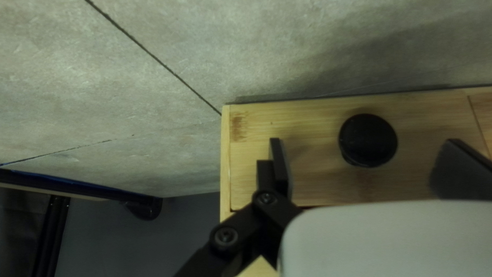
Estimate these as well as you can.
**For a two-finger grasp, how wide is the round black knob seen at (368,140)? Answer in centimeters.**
3 cm.

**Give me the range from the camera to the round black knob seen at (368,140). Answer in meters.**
0.16 m.

